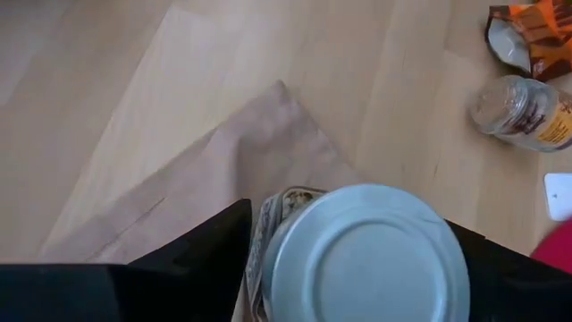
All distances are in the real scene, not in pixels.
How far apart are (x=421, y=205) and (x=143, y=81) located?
6.31 inches

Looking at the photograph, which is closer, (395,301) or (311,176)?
(395,301)

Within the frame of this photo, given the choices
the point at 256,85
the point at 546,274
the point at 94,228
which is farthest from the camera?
the point at 256,85

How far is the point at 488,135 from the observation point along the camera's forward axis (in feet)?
0.687

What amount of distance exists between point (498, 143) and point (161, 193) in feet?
0.755

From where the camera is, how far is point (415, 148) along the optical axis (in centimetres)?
19.4

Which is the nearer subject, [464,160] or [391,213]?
[391,213]

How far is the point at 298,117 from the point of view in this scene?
17.8 centimetres

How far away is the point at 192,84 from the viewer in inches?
6.69

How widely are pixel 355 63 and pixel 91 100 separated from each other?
0.162 m

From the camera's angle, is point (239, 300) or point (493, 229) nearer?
point (239, 300)

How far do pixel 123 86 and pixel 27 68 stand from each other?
0.156 ft

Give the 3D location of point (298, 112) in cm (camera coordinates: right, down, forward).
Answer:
(0.6, -3.2, 17.8)

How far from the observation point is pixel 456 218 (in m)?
0.189

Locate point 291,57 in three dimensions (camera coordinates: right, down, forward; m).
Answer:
(0.002, -0.069, 0.188)

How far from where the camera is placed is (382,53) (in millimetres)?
205

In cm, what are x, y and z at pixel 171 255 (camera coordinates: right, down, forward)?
(-2.6, 2.0, 6.4)

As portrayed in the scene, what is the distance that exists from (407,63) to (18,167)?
24.1cm

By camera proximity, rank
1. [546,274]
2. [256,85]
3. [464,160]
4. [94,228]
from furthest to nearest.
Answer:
[464,160], [256,85], [94,228], [546,274]

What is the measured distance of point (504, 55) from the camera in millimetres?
217

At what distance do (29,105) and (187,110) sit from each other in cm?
7.8

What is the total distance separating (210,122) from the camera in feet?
0.548

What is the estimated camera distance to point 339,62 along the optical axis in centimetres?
19.5
